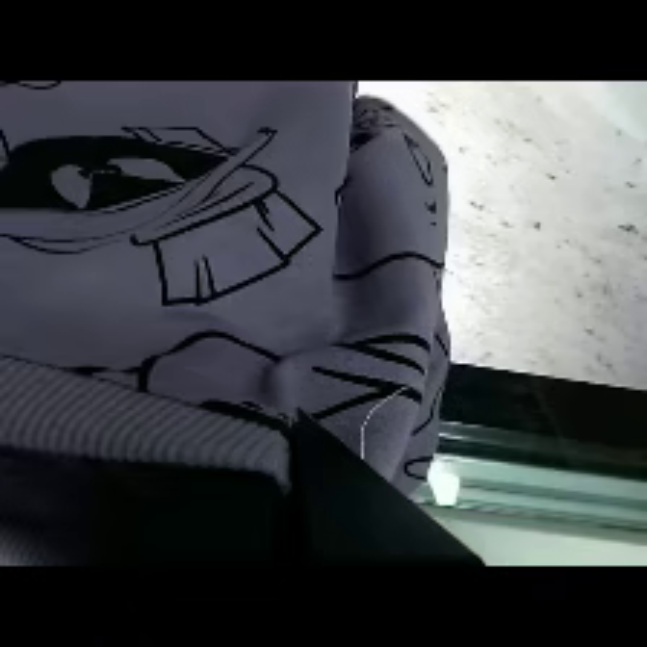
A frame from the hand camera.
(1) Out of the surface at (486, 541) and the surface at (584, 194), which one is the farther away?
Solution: The surface at (486, 541)
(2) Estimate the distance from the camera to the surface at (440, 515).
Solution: 452 millimetres
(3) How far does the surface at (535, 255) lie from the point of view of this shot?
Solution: 396 millimetres
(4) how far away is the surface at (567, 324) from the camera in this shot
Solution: 410 millimetres
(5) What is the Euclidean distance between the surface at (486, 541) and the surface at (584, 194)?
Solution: 236 millimetres
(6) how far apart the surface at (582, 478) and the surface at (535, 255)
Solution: 157 millimetres
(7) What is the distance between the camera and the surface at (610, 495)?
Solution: 448 millimetres
